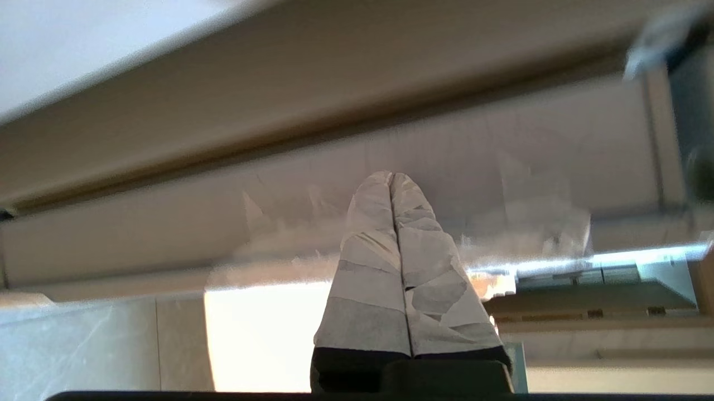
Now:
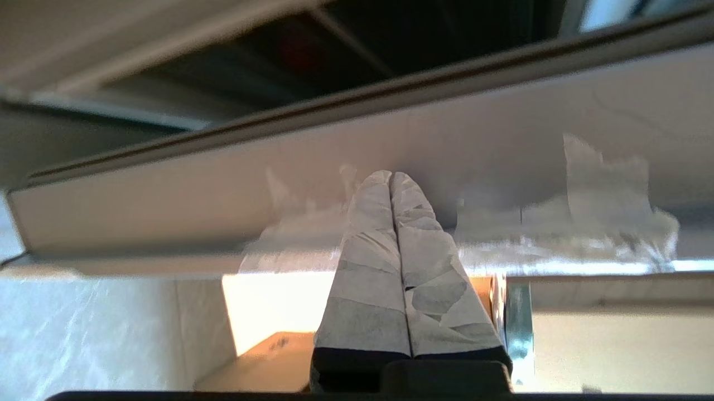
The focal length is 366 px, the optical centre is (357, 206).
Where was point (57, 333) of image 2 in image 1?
out of view
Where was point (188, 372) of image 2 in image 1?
out of view
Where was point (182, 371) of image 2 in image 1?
out of view
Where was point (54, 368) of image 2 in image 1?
out of view
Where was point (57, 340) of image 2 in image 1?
out of view
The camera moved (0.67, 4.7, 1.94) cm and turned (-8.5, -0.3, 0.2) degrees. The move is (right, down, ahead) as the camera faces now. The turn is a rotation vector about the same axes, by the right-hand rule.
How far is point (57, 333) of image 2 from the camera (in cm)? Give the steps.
Match in image 1: out of view, so can't triangulate
Depth ≈ 89.9 cm
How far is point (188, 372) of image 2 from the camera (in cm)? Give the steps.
Match in image 1: out of view, so can't triangulate
Depth ≈ 118.5 cm
